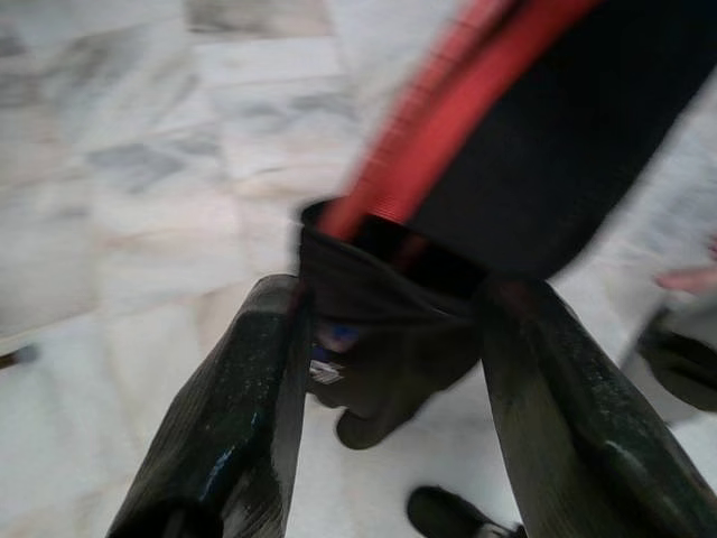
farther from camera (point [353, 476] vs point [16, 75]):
point [16, 75]
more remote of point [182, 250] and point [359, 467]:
point [182, 250]
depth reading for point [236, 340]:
67 mm
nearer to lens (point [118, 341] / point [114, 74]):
point [118, 341]
